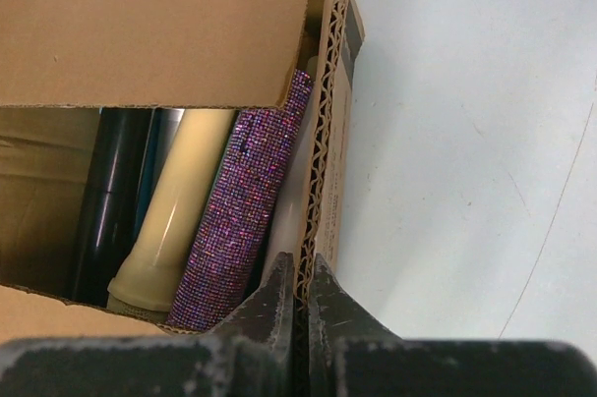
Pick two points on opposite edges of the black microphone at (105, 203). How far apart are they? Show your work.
Actual size ≈ 3.9 cm
Edge pixels: (82, 199), (136, 209)
Size in pixels = √((136 - 82)² + (209 - 199)²) = 55 px
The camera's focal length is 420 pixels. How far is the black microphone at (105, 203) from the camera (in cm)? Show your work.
Distance from the camera = focal length · actual size / size in pixels = 420 · 3.9 / 55 = 29.8 cm
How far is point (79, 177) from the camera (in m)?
0.309
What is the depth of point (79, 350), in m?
0.034
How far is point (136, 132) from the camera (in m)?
0.303
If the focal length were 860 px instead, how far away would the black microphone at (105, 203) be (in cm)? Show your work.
Distance from the camera = focal length · actual size / size in pixels = 860 · 3.9 / 55 = 61.0 cm
